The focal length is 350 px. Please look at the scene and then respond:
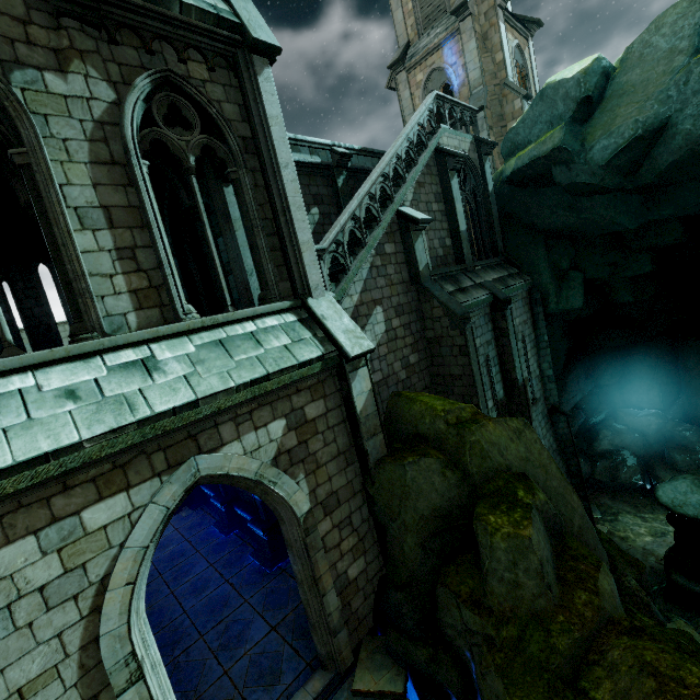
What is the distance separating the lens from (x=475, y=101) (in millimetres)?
17807

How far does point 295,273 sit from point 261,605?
28.1ft

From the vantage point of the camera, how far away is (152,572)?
1161 cm

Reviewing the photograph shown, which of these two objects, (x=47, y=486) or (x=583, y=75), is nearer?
(x=47, y=486)

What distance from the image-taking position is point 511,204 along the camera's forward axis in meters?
15.1

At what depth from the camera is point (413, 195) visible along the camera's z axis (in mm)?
12197

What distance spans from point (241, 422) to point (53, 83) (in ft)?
19.1

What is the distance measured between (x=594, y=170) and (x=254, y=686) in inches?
630

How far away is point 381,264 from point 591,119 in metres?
7.69

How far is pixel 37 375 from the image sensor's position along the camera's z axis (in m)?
4.70

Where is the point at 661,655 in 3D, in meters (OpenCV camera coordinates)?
(3.72, 3.65, 4.19)

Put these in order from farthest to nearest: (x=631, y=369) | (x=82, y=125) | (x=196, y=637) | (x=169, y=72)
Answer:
(x=631, y=369) → (x=196, y=637) → (x=169, y=72) → (x=82, y=125)

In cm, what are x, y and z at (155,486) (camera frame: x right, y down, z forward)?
(-283, 199, 511)

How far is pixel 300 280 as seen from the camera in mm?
7699

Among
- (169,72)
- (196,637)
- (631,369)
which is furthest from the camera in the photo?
(631,369)

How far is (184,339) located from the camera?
6.01 meters

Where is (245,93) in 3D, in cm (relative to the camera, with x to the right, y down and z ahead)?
(-212, -524, 716)

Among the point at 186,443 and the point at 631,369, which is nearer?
the point at 186,443

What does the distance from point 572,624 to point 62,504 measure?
7.06 m

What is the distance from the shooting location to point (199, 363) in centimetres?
578

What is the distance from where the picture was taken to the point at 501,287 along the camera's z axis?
13.7 m

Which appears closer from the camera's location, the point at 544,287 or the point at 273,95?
the point at 273,95

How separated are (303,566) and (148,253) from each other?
6.37m
